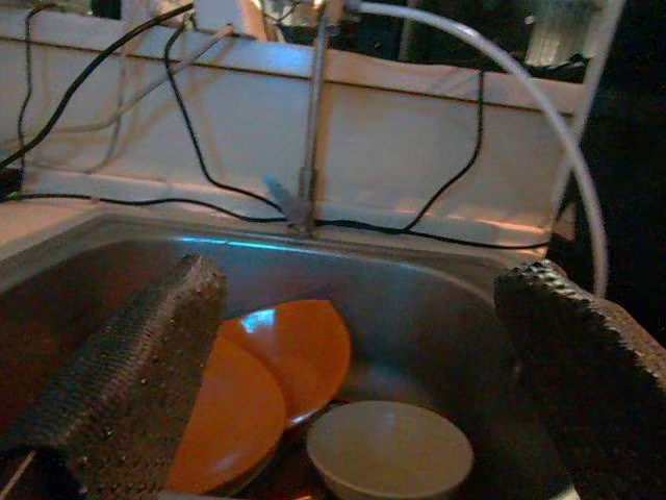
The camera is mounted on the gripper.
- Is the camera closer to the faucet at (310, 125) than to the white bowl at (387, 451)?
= No.
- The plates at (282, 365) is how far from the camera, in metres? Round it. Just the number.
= 0.52
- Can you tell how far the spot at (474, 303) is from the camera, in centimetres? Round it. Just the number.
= 48
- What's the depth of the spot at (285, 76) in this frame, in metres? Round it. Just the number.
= 0.55
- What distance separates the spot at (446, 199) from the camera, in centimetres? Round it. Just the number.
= 61
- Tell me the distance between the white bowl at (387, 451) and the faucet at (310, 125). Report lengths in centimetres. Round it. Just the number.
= 39
